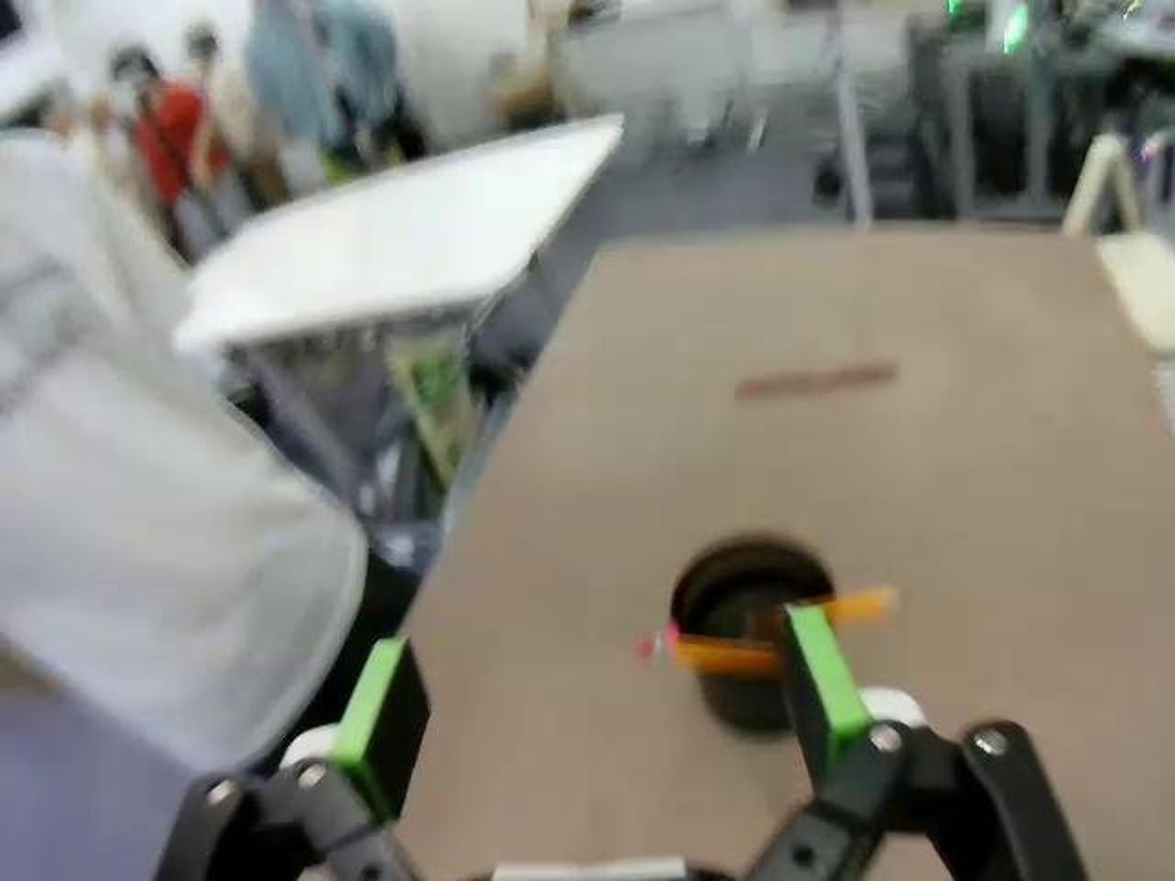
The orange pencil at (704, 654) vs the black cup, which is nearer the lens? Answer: Between the black cup and the orange pencil at (704, 654), the nearer to the camera turns out to be the orange pencil.
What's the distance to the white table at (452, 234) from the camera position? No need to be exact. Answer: The z-distance from the camera to the white table at (452, 234) is 40 inches.
